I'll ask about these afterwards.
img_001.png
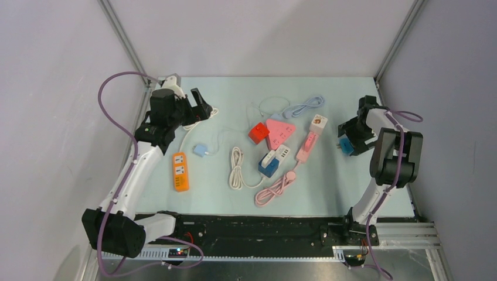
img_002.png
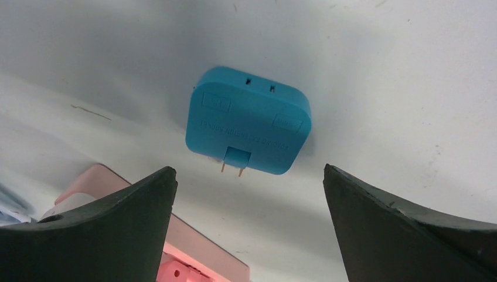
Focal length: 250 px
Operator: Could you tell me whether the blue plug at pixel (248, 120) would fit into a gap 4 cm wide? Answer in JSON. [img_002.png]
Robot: {"answer": false}
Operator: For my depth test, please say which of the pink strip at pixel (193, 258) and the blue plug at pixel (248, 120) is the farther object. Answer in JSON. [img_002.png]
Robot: {"answer": "pink strip"}
